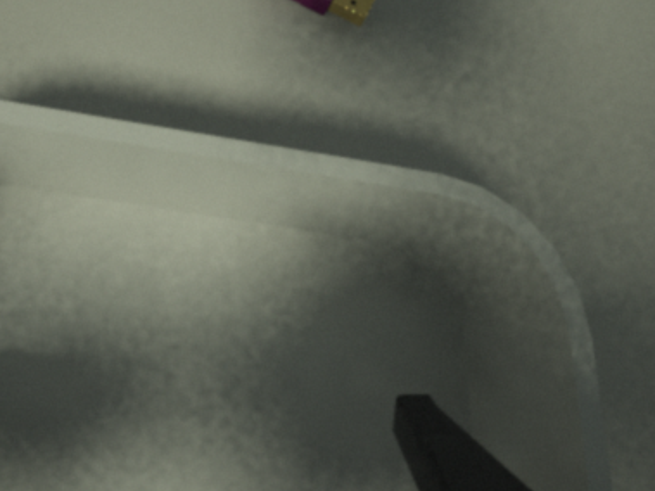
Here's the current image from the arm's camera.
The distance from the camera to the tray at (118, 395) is 4.6 inches.
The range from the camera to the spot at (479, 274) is 5.5 inches.
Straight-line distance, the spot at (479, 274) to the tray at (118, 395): 3.6 inches.
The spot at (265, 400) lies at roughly 5.1 inches from the camera.
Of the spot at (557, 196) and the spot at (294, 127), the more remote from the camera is the spot at (557, 196).
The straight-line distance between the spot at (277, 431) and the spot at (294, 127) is 3.3 inches.
